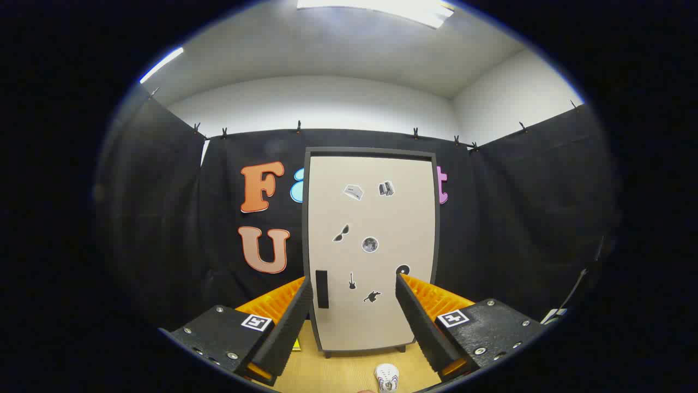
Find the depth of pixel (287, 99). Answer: 127.3 cm
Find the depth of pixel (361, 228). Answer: 44.4 cm
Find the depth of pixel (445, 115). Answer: 154.9 cm
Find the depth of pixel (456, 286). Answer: 109.9 cm
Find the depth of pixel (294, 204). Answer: 92.0 cm
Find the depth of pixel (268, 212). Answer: 88.6 cm
